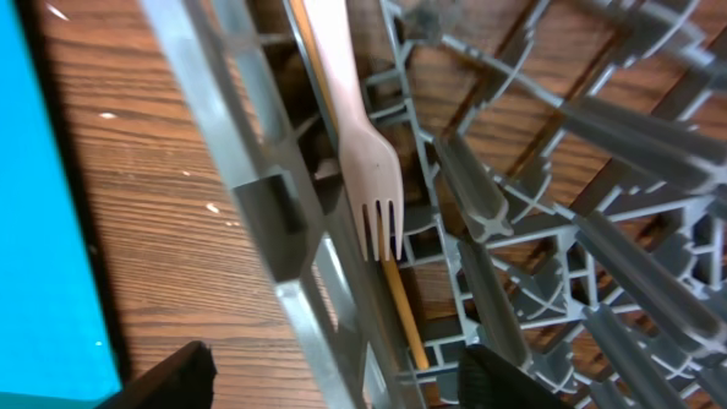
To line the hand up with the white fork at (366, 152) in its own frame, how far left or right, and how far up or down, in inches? Right: 0.5in, up: 1.2in.
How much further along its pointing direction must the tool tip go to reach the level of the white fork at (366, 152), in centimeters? 8.3cm.
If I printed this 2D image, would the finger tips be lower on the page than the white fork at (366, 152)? Yes.
